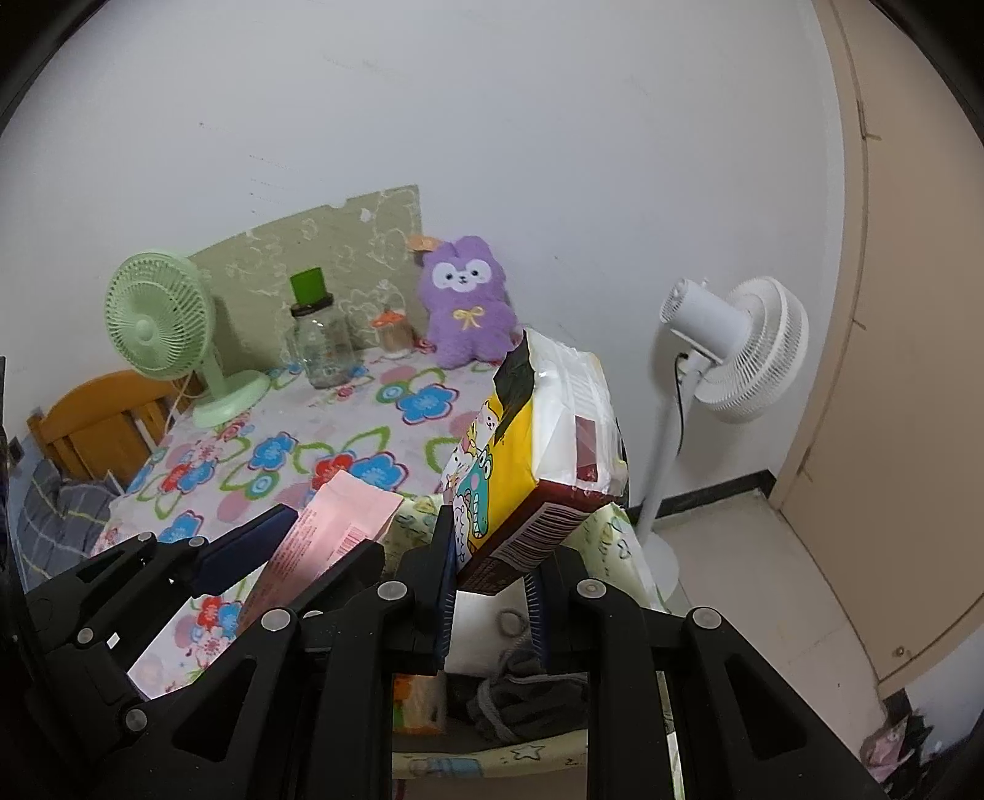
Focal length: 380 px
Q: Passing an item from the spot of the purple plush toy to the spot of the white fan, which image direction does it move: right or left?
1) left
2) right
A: 2
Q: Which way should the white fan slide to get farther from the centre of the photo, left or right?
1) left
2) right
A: 2
